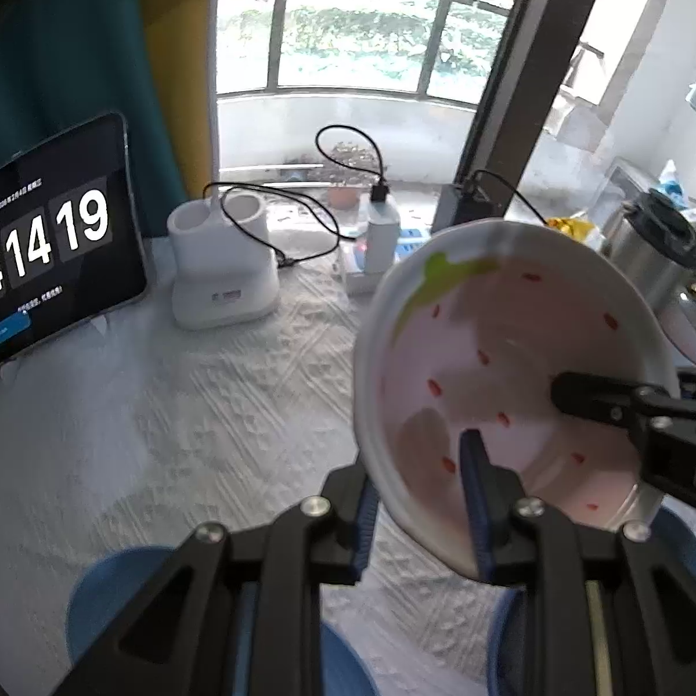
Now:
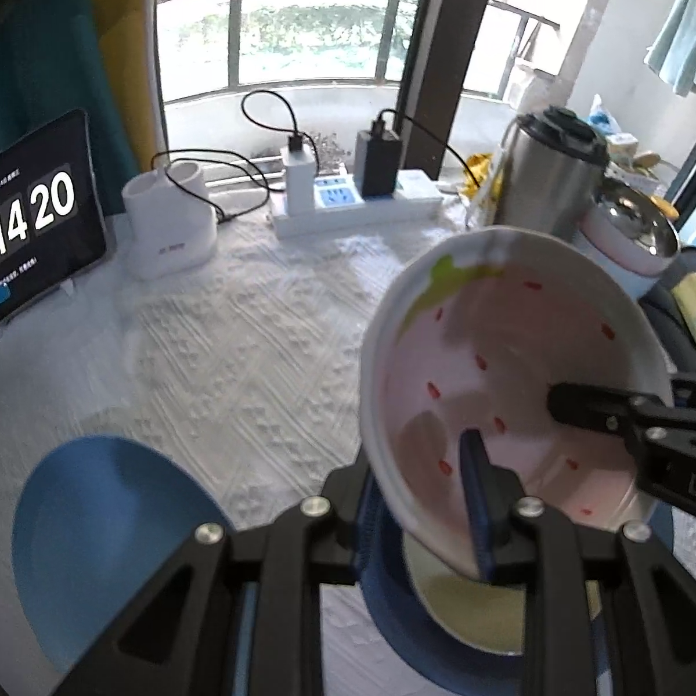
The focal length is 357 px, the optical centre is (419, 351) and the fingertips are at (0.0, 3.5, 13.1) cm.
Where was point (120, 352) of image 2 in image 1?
[170, 419]
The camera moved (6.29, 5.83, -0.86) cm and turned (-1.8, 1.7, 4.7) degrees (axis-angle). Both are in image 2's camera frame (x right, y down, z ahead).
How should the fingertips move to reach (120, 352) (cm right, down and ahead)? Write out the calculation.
Same point in image 1: (170, 419)
Lens distortion: too large to triangulate
Depth ≈ 21.8 cm
Right of the camera ≈ -24.8 cm
Down from the camera ≈ 0.1 cm
From the fingertips = (right, down, depth) − fingertips = (-24.8, 0.1, 21.8) − (0.0, 3.5, 13.1) = (-24.8, -3.4, 8.7) cm
Between the fingers? no
